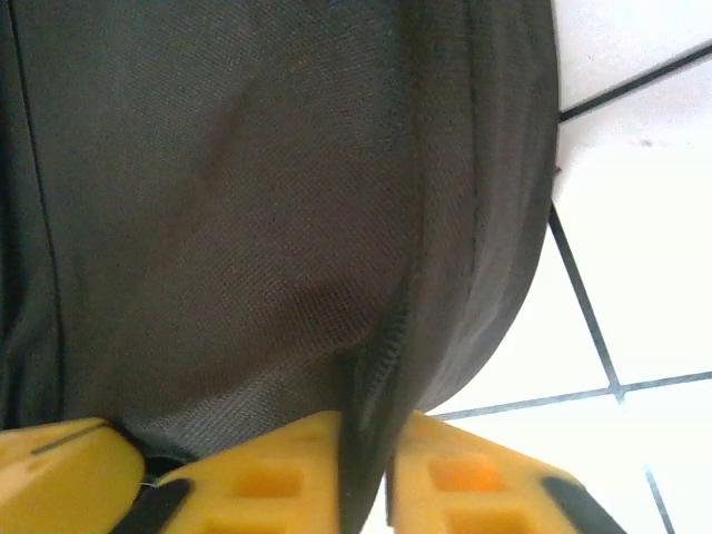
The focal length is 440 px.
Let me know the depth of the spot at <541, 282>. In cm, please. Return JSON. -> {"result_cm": 16.7}
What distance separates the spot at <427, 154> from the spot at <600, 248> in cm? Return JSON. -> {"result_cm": 10.4}
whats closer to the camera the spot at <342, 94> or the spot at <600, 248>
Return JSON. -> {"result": "spot at <342, 94>"}
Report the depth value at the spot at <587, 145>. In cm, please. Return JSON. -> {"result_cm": 15.2}
